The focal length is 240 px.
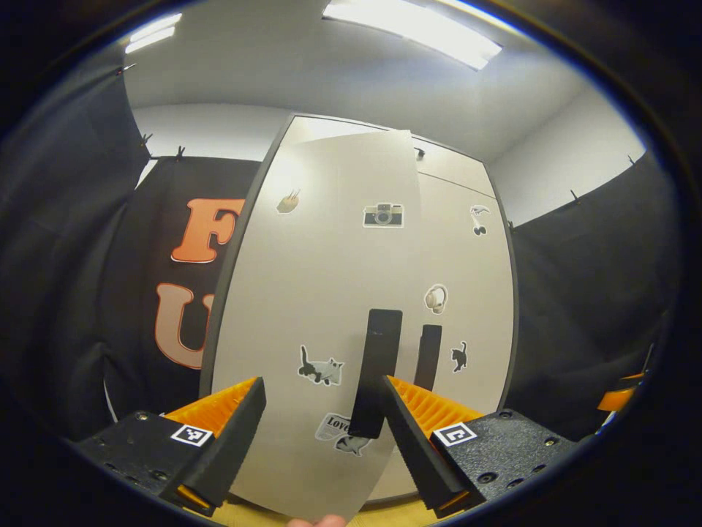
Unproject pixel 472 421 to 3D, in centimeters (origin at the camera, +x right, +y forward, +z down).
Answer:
(5.7, 7.0, 7.8)

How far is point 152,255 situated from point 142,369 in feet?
1.491

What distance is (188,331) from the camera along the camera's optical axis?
583 mm

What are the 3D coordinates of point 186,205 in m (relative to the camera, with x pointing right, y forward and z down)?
(-0.595, 0.676, -0.249)

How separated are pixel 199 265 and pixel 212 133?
2.705ft

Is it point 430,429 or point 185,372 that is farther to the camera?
point 185,372

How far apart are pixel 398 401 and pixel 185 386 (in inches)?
31.20

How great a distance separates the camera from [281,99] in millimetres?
1125

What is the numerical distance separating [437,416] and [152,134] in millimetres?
1271

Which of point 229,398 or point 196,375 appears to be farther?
point 196,375

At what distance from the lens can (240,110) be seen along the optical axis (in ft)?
3.291

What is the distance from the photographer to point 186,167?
71.3cm

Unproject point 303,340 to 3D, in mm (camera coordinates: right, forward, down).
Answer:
(-52, 243, 98)

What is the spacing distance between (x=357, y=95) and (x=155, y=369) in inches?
73.32

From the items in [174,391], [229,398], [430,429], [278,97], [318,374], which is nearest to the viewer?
[430,429]

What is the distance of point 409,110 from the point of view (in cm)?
116.3

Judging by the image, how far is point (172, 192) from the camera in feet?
2.180

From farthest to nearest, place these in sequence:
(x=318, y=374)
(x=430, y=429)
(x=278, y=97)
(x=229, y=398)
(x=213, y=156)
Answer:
1. (x=278, y=97)
2. (x=213, y=156)
3. (x=318, y=374)
4. (x=229, y=398)
5. (x=430, y=429)

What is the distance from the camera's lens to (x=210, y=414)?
2.99 inches

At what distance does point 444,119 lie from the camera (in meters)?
1.149

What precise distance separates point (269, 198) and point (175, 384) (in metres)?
0.751

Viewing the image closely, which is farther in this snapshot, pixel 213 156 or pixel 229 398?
pixel 213 156

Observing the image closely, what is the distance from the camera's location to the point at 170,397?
18.94 inches
